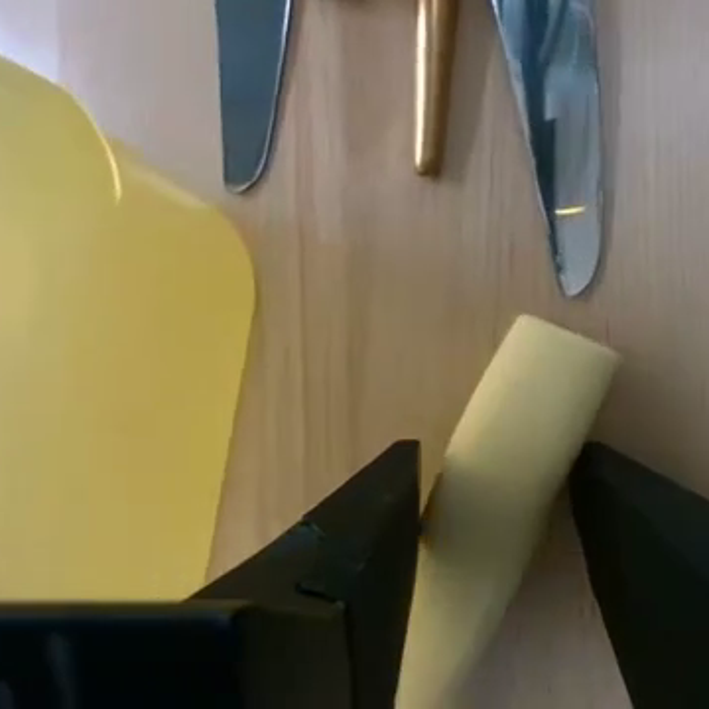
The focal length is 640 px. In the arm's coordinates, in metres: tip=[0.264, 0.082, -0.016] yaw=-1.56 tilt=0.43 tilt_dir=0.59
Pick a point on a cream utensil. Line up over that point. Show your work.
Cream utensil: pixel (503, 463)
Spot straight below the gripper: (506, 470)
Offset right in the picture ≈ 0.002 m
Offset up in the picture ≈ 0.004 m
Picture right, in the arm's axes = (cos(yaw), sin(yaw)) = (cos(-1.56), sin(-1.56)) = (0.011, -1.000)
Picture up, in the arm's axes = (-sin(yaw), cos(yaw)) = (1.000, 0.011)
Move = offset right * picture right + offset up * picture up = 0.002 * (0.011, -1.000) + 0.004 * (1.000, 0.011) = (0.004, -0.002) m
Goal = tip + move = (0.264, 0.082) + (0.004, -0.002) = (0.268, 0.080) m
Length of the move = sqrt(0.004^2 + (-0.002)^2) = 0.004 m
Lined up already (within 0.02 m)? 0.004 < 0.02, so yes
